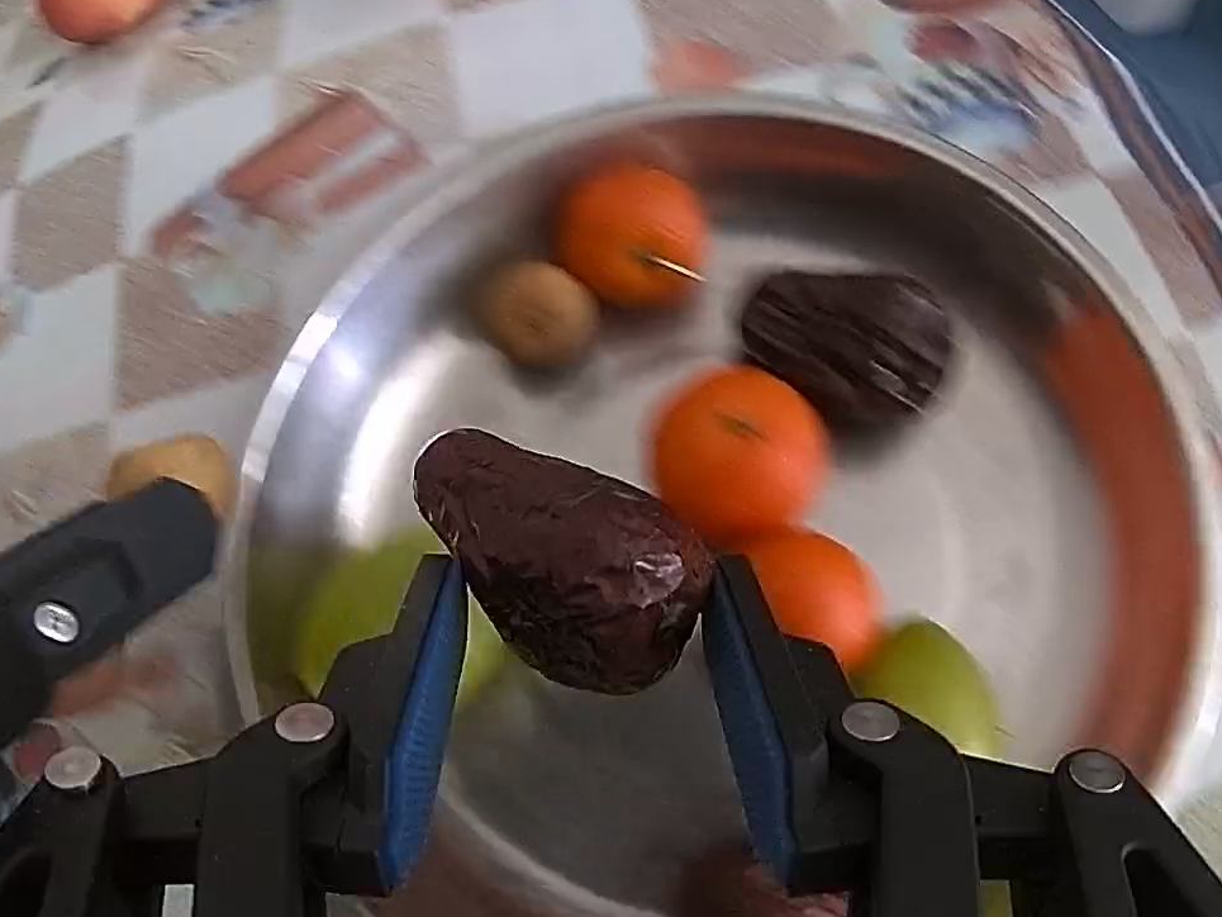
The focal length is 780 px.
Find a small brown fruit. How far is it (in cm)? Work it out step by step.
Location: (541, 316)
Opposite edges: (494, 276), (583, 352)
Apparent size = √((583 − 494)² + (352 − 276)²) = 117 px
Physical size ≈ 2.9 cm
Depth = focal length × physical size / apparent size = 780 × 2.9 / 117 = 19.3 cm
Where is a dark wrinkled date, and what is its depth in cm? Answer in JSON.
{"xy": [865, 345], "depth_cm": 16.4}
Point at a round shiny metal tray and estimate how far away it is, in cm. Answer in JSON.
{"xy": [1040, 516], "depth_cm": 16.7}
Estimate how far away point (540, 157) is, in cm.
19.5
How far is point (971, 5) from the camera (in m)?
0.231
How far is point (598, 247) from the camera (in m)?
0.188
